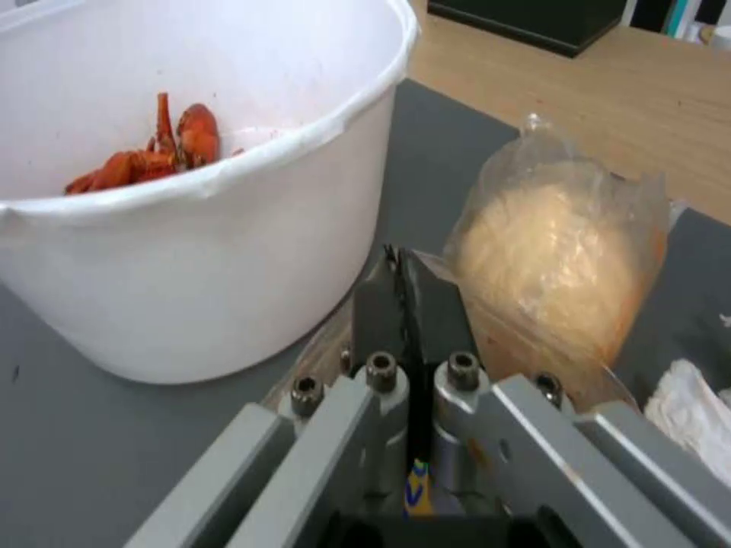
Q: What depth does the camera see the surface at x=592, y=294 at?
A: 144 mm.
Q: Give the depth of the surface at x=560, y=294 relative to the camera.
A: 144 mm.
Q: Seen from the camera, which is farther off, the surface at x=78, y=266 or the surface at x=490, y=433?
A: The surface at x=78, y=266.
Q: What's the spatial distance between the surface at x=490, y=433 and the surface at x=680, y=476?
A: 31 mm.
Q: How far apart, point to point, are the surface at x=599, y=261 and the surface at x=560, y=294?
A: 18 mm.
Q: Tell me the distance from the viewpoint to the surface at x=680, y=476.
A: 63 mm.
